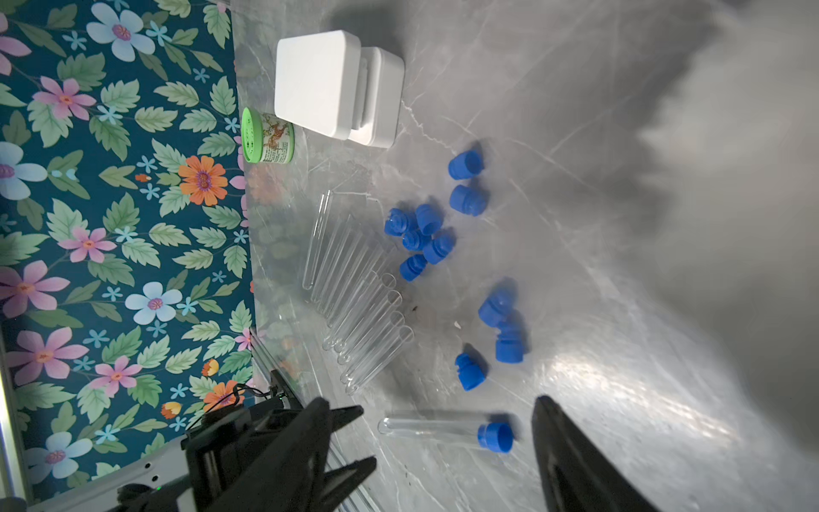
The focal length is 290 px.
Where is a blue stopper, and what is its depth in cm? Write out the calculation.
Location: (496, 438)
Opposite edges: (477, 437), (513, 437)
Apparent size = 513 - 477 = 36 px
True size: about 2.2 cm
Depth = focal length * true size / apparent size = 290 * 2.2 / 36 = 17.7 cm
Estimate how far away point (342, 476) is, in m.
0.216
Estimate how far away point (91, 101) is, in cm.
53.8
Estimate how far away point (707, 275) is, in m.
0.110
